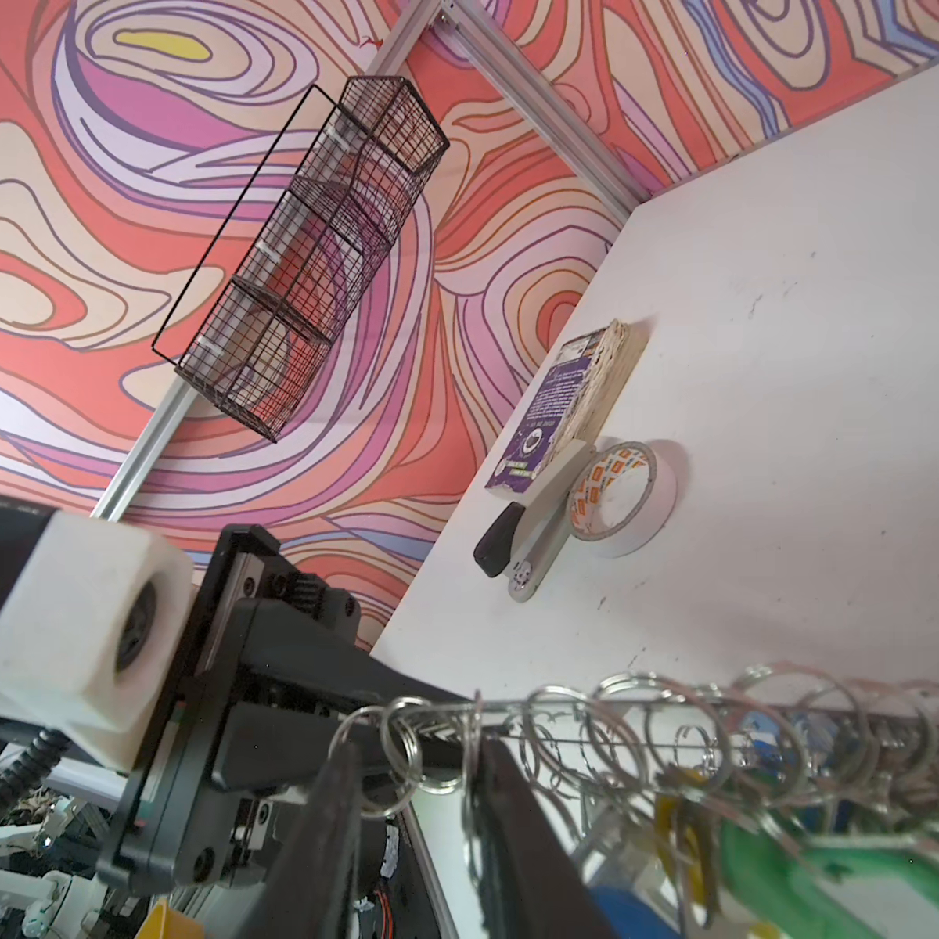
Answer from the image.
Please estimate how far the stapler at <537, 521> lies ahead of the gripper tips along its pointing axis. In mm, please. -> ~341 millimeters
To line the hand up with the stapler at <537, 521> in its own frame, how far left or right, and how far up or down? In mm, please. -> right 117 millimeters / down 168 millimeters
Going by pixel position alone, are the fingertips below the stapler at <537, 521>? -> yes
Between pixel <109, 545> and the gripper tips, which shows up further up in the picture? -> pixel <109, 545>
